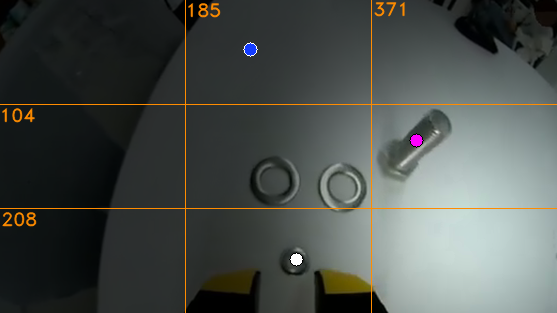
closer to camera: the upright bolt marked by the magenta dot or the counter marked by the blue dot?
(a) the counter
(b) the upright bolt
b
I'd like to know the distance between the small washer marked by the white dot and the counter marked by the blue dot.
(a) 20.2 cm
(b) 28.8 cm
a
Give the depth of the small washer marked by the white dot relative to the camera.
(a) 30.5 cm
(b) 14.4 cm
b
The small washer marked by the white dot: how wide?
1.9 cm
